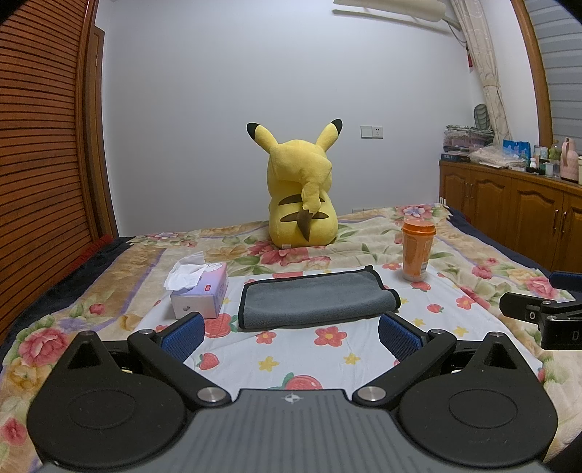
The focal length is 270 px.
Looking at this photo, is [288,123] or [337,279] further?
[288,123]

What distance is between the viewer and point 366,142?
177.4 cm

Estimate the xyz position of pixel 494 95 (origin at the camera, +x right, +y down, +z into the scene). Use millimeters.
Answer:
(1418, -1107, 1271)

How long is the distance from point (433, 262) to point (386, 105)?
1498mm

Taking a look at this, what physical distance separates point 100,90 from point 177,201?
3.651ft

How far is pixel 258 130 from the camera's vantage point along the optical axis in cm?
92.7

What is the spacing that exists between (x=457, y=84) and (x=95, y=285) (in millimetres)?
2617

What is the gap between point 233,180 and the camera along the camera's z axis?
1.774m

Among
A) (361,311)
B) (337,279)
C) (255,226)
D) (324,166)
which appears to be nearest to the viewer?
(361,311)

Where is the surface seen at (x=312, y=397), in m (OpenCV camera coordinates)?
(0.005, 0.036, 0.061)

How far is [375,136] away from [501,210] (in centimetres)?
101.5

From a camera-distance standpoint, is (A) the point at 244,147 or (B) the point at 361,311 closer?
(B) the point at 361,311

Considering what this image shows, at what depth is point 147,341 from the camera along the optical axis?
84 mm

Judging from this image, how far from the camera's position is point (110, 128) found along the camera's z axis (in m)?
1.512

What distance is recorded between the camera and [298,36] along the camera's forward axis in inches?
57.19

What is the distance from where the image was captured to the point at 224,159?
171.8 cm

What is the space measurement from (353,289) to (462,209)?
5.318 ft

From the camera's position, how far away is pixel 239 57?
1.471m

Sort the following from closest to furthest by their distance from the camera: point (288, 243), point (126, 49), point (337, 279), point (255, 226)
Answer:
point (337, 279)
point (288, 243)
point (255, 226)
point (126, 49)

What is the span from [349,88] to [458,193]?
3.583 feet

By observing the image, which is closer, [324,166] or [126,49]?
[324,166]

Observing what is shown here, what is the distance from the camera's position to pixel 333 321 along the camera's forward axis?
0.474 metres

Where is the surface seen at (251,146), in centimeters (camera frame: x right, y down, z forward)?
(-28.2, -70.7, 170.8)
